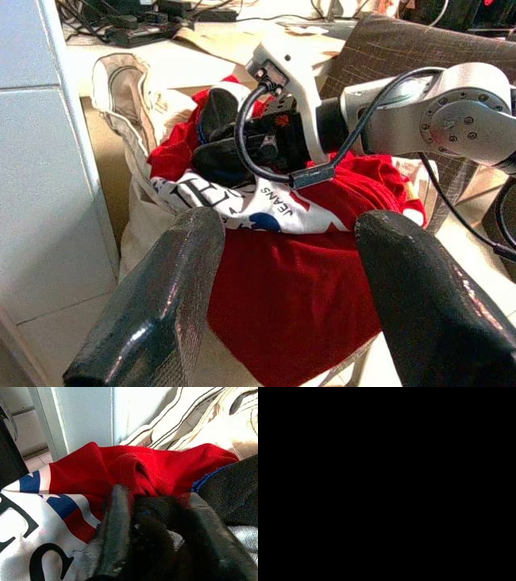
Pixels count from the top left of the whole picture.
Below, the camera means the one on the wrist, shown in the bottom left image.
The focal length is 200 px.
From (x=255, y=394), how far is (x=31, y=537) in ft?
0.612

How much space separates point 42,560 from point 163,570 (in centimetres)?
5.7

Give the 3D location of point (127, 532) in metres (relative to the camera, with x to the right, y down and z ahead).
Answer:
(0.000, 0.016, 0.066)

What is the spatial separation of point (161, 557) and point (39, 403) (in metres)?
0.283

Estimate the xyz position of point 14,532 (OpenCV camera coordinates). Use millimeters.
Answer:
(-51, 22, 91)

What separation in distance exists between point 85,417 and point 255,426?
17.8 centimetres

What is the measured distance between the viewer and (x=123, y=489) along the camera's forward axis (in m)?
0.096

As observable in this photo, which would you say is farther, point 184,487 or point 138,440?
point 138,440

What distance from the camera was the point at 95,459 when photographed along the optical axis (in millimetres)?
119

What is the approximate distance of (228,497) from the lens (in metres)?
0.095

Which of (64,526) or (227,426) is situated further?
(227,426)

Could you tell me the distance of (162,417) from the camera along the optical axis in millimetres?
159

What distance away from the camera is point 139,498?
10.0 centimetres

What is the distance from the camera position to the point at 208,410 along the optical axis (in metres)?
0.157

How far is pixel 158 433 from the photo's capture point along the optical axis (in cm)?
16.0

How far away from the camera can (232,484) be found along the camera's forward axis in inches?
3.79

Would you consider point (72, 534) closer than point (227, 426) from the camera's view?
Yes
